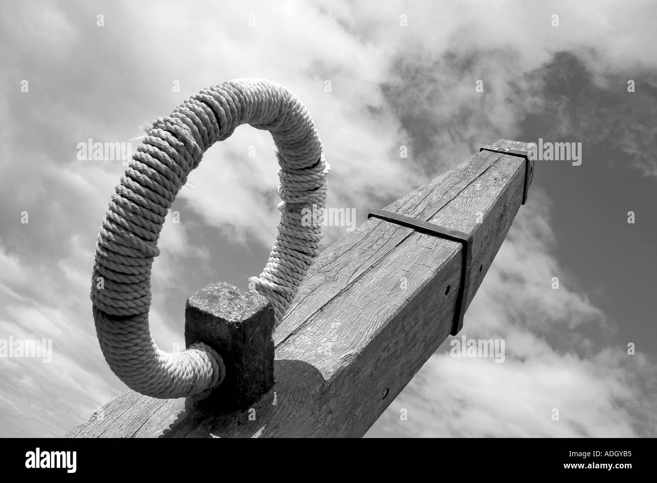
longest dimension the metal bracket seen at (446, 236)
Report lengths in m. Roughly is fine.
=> 0.3 meters
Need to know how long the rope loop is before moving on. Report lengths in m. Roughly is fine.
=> 0.5 meters
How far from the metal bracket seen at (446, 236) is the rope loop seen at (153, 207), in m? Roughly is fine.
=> 0.9 meters
